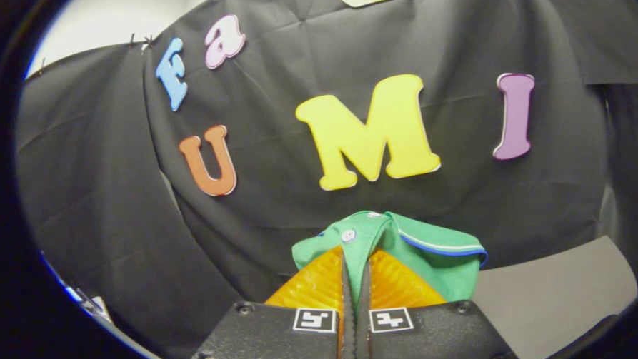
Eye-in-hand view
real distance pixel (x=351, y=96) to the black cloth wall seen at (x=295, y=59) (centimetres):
21.2
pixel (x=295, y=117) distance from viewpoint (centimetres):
64.6
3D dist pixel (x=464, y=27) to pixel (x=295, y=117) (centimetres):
57.0
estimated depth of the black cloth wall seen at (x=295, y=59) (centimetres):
57.3
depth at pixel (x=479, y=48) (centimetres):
39.1
